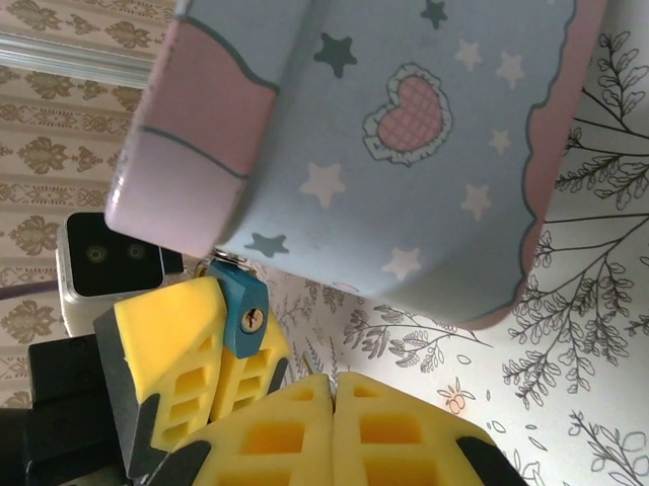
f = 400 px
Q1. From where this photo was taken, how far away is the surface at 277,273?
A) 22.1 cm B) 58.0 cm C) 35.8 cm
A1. C) 35.8 cm

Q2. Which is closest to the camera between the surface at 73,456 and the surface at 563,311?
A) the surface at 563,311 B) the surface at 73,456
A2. A) the surface at 563,311

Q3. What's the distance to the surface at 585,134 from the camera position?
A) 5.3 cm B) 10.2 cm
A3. B) 10.2 cm

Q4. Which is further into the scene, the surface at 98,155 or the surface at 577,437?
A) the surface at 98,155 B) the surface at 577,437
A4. A) the surface at 98,155

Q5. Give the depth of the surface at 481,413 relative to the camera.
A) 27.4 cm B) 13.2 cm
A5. B) 13.2 cm

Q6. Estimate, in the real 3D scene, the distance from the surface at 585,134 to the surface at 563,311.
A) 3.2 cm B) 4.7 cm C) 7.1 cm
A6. B) 4.7 cm

